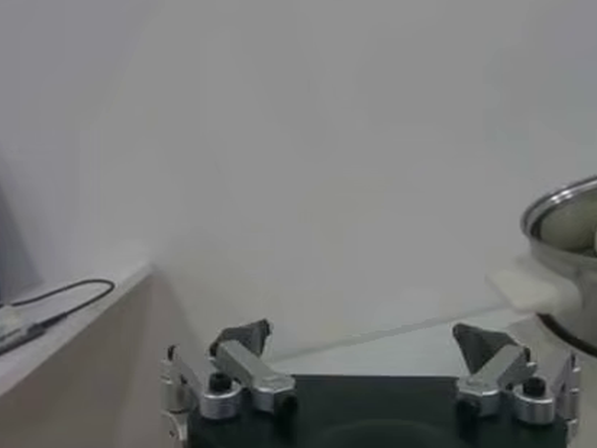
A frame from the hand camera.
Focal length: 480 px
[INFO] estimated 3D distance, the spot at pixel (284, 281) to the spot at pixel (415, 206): 231 millimeters
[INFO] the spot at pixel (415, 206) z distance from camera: 693 millimeters
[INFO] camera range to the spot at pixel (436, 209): 689 millimeters
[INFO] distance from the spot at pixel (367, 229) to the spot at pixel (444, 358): 212 millimeters
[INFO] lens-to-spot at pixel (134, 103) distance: 727 millimeters
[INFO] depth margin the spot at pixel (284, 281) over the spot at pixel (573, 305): 430 millimeters
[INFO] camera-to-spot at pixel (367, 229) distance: 711 millimeters
